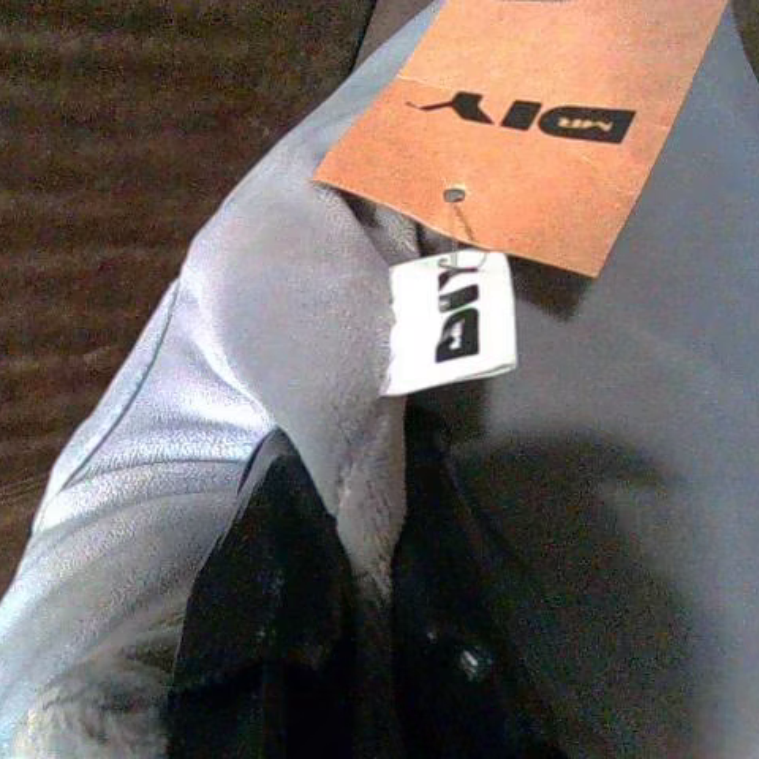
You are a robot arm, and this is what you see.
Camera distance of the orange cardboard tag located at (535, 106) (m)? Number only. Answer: 0.108
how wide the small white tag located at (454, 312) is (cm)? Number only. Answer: 1.5
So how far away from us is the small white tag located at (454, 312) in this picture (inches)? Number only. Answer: 3.2
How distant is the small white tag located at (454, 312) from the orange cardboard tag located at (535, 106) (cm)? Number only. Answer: 5.0
